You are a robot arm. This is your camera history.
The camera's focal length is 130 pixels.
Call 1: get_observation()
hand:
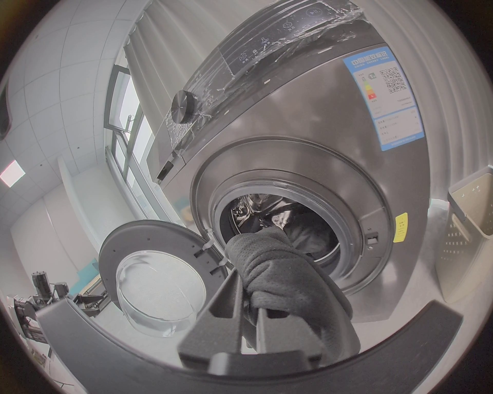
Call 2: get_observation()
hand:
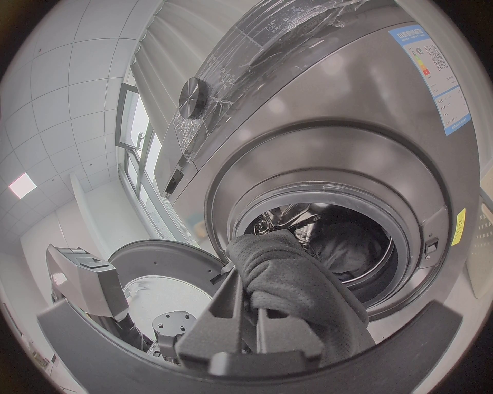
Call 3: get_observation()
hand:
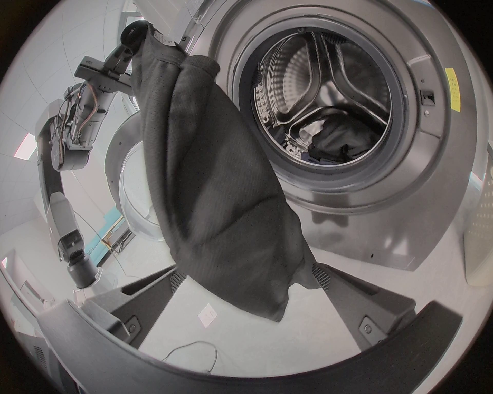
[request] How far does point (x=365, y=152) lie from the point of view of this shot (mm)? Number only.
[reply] 217
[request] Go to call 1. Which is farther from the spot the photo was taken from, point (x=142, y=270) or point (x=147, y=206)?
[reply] point (x=147, y=206)
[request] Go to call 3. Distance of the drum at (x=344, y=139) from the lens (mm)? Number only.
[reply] 243
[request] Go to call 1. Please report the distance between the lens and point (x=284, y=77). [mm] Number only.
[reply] 118
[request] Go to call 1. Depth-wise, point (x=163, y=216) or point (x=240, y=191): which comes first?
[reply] point (x=240, y=191)
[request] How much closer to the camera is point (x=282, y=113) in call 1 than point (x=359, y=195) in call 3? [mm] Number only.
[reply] 72
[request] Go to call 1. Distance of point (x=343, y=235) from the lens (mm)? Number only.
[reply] 180
